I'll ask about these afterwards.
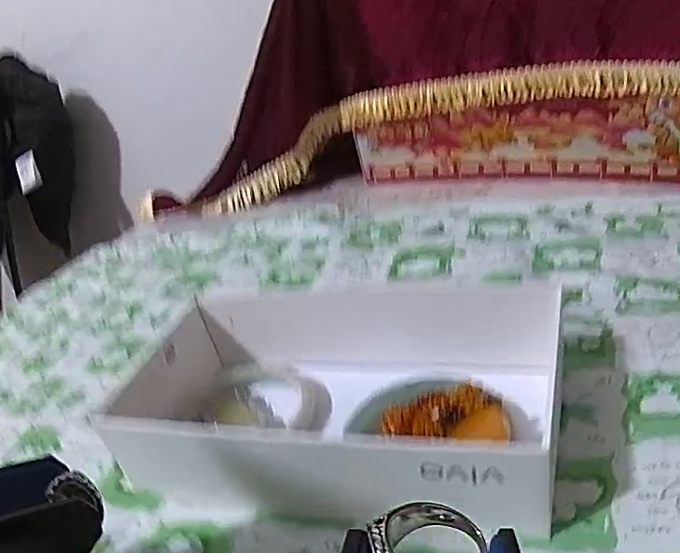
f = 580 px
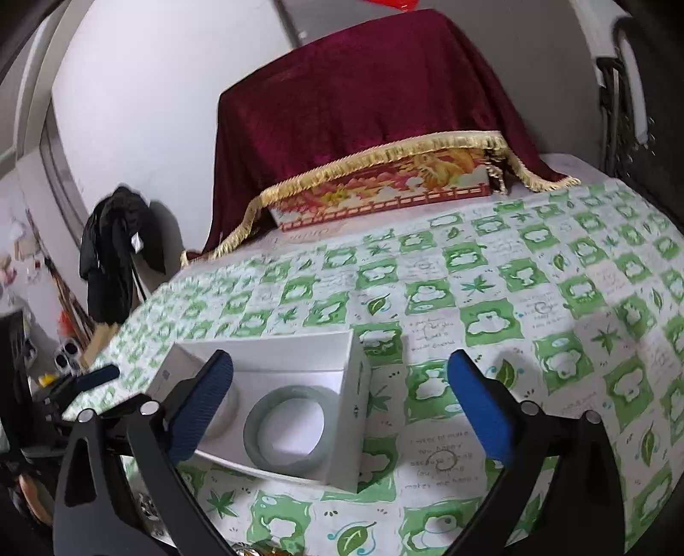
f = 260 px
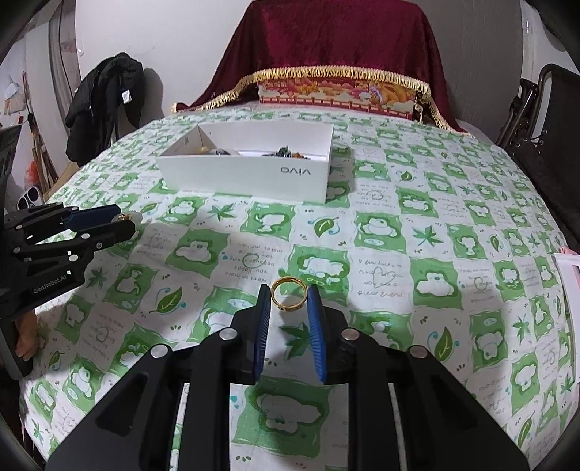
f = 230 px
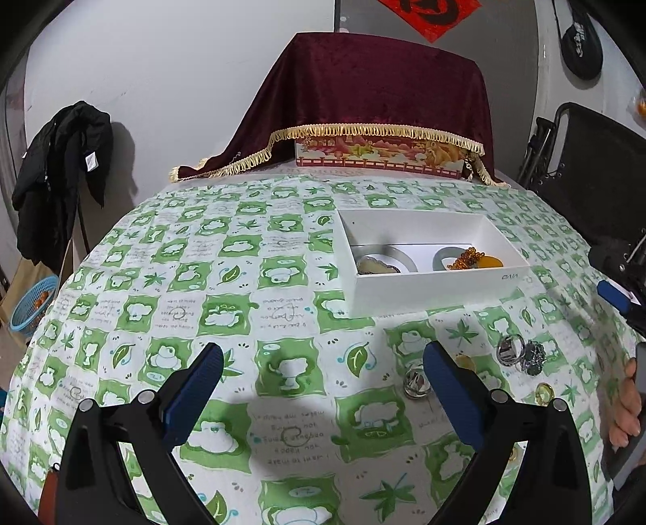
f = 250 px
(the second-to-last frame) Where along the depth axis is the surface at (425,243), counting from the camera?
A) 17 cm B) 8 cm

A) 17 cm

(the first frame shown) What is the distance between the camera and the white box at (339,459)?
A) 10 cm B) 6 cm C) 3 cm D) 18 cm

D) 18 cm

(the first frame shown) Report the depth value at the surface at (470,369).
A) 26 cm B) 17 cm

A) 26 cm

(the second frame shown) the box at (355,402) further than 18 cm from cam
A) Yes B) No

B) No

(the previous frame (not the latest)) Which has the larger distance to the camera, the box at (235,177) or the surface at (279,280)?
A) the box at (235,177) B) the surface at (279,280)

A) the box at (235,177)

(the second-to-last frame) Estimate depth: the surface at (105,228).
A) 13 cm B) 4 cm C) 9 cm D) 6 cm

A) 13 cm

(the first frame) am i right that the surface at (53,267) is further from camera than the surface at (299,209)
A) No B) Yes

B) Yes

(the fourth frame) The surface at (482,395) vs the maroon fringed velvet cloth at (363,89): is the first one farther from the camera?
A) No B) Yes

A) No

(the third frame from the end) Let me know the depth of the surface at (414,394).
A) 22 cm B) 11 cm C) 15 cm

C) 15 cm

